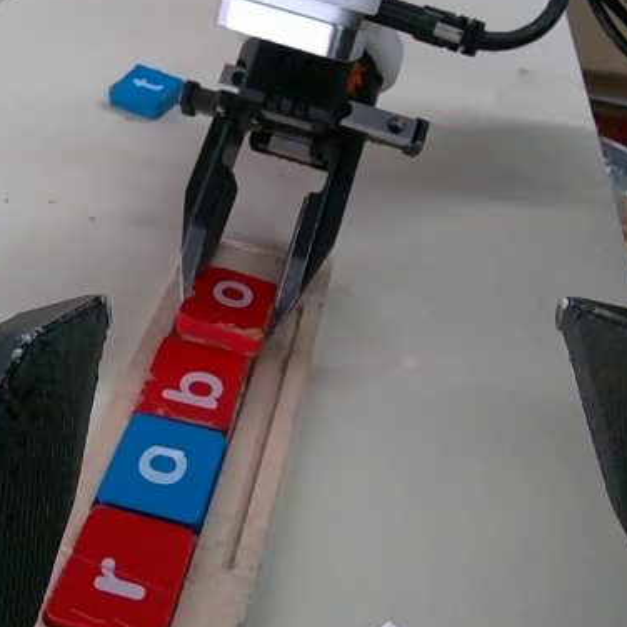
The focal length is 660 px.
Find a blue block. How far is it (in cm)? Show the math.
Position in the image: (162, 474)
Opposite edges: (116, 455), (215, 484)
Size in pixels = sqrt((215 - 116)^2 + (484 - 455)^2) = 103 px
Real size: about 3.0 cm
Depth = focal length * real size / size in pixels = 660 * 3.0 / 103 = 19.2 cm
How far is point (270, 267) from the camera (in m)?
0.256
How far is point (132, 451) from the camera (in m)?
0.192
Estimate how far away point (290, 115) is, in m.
0.224
